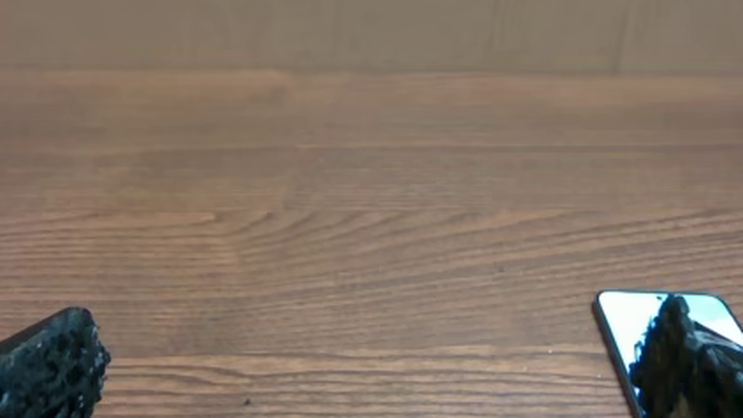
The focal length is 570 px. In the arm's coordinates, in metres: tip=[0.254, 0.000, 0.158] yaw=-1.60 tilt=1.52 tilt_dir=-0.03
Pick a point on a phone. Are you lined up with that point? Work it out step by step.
Phone: at (627, 309)
Going straight down, the gripper lands: below the image
Gap right in the image ≈ 0.149 m
Gap up in the image ≈ 0.166 m
Image right, in the arm's axes = (cos(yaw), sin(yaw)) = (cos(-1.60), sin(-1.60)) = (-0.029, -1.000)
Image up, in the arm's axes = (-sin(yaw), cos(yaw)) = (1.000, -0.029)
Move = gap right · image right + gap up · image up = 0.149 · (-0.029, -1.000) + 0.166 · (1.000, -0.029) = (0.162, -0.154) m
Target = tip + move = (0.254, 0.000) + (0.162, -0.154) = (0.416, -0.154) m
Length of the move = √(0.162² + (-0.154)²) = 0.224 m
Lined up (within 0.02 m)? 0.224 ≥ 0.02, so no
